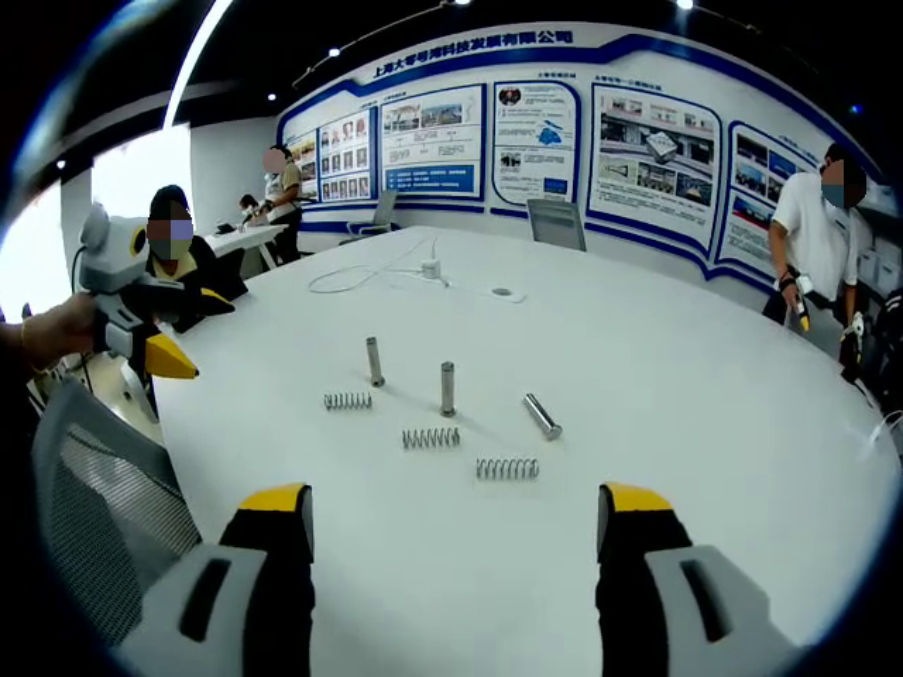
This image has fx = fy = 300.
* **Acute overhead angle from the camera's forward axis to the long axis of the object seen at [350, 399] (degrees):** 80°
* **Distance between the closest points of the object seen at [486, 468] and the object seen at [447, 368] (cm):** 6.5 cm
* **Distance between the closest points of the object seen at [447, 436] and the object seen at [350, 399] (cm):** 6.0 cm
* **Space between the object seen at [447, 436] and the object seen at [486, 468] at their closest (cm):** 3.0 cm
